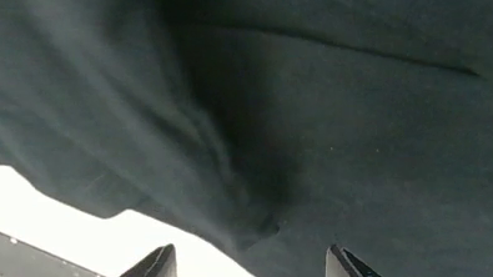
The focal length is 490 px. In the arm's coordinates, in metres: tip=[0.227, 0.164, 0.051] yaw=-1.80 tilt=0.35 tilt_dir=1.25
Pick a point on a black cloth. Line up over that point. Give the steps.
Black cloth: pixel (396, 75)
Going straight down, the gripper lands at: (288, 167)
Offset right in the picture: about 0.029 m
Offset up in the picture: about 0.045 m
Picture right, in the arm's axes = (cos(yaw), sin(yaw)) = (cos(-1.80), sin(-1.80)) = (-0.227, -0.974)
Picture up, in the arm's axes = (-sin(yaw), cos(yaw)) = (0.974, -0.227)
Move = offset right * picture right + offset up * picture up = 0.029 * (-0.227, -0.974) + 0.045 * (0.974, -0.227) = (0.037, -0.038) m
Target = tip + move = (0.227, 0.164) + (0.037, -0.038) = (0.264, 0.126) m
Distance to move = sqrt(0.037^2 + (-0.038)^2) = 0.053 m
Lined up before the move (within 0.02 m)? 0.053 >= 0.02, so no
